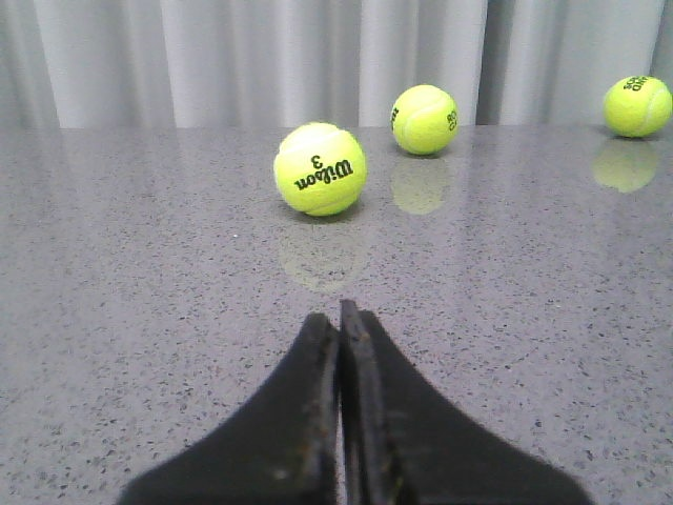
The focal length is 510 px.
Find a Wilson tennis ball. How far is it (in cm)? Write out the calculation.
Pixel: (424, 116)
Edge pixels: (424, 84), (424, 154)
Size in pixels = 154 - 84 = 70 px
True size ~ 6.8 cm
Distance = focal length * true size / size in pixels = 510 * 6.8 / 70 = 49.5 cm
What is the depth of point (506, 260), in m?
0.324
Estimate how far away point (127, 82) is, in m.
0.650
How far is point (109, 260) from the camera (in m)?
0.338
